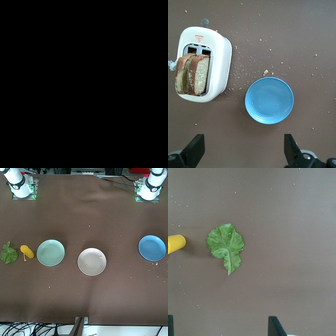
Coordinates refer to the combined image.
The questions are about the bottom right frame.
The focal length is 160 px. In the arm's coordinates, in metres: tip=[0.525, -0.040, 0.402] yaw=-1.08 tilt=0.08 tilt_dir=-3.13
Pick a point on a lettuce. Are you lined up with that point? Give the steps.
Lettuce: pixel (225, 246)
Where the gripper would land: (232, 257)
Error right in the picture ≈ -0.024 m
Error up in the picture ≈ 0.039 m
Picture right, in the arm's axes = (cos(yaw), sin(yaw)) = (cos(-1.08), sin(-1.08)) = (0.471, -0.882)
Picture up, in the arm's axes = (-sin(yaw), cos(yaw)) = (0.882, 0.471)
Move = error right × picture right + error up × picture up = -0.024 × (0.471, -0.882) + 0.039 × (0.882, 0.471) = (0.023, 0.040) m
Goal = tip + move = (0.525, -0.040) + (0.023, 0.040) = (0.548, 0.000) m
Distance to move = √(0.023² + 0.040²) = 0.046 m
Lined up (within 0.02 m)? 0.046 ≥ 0.02, so no
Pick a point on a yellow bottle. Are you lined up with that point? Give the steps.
Yellow bottle: pixel (168, 244)
Where the gripper would land: (232, 257)
Error right in the picture ≈ -0.163 m
Error up in the picture ≈ 0.055 m
Picture right, in the arm's axes = (cos(yaw), sin(yaw)) = (cos(-1.08), sin(-1.08)) = (0.471, -0.882)
Picture up, in the arm's axes = (-sin(yaw), cos(yaw)) = (0.882, 0.471)
Move = error right × picture right + error up × picture up = -0.163 × (0.471, -0.882) + 0.055 × (0.882, 0.471) = (-0.028, 0.170) m
Goal = tip + move = (0.525, -0.040) + (-0.028, 0.170) = (0.497, 0.130) m
Distance to move = √((-0.028)² + 0.170²) = 0.172 m
Lined up (within 0.02 m)? 0.172 ≥ 0.02, so no
